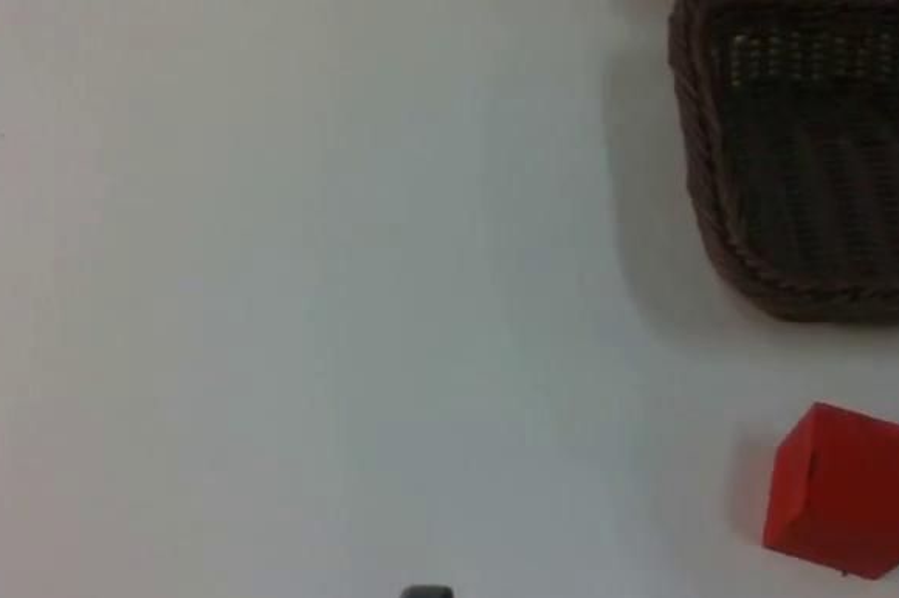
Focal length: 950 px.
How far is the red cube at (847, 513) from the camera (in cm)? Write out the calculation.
True size ≈ 6.4 cm
Edge pixels: (832, 567), (874, 419)
Size in the image = √((874 − 832)² + (567 − 419)²) = 154 px
Depth = focal length × true size ÷ size in the image = 950 × 6.4 ÷ 154 = 39.5 cm
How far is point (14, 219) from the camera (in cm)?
45.9
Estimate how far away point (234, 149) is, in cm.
48.8
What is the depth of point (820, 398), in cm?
44.3
